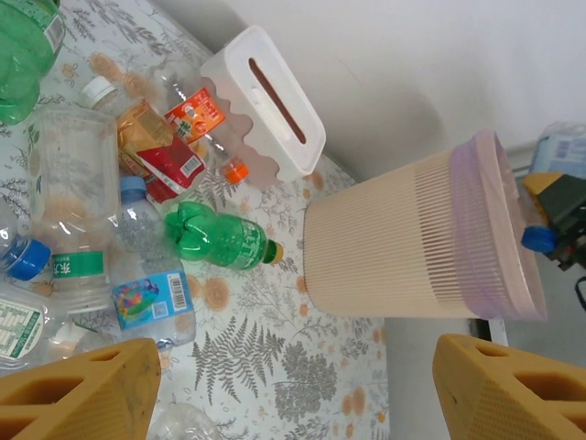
Of the green bottle seen at (226, 240) or the smooth matt white plastic cap seen at (98, 87), which one would someone be wrong to call the one on the left in this photo?
(a) the smooth matt white plastic cap
(b) the green bottle
Answer: (b)
If a tool must reach the smooth matt white plastic cap seen at (98, 87) from the side facing the green bottle seen at (226, 240), is that left or right, from the camera's view?
(a) right
(b) left
Answer: (a)
